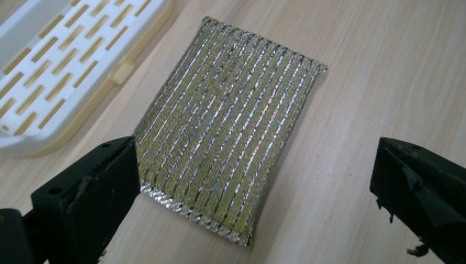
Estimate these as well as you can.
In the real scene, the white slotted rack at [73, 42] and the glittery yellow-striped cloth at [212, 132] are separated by four inches, point to point.
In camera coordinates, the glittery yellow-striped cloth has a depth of six inches.
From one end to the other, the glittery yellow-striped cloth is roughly five inches.
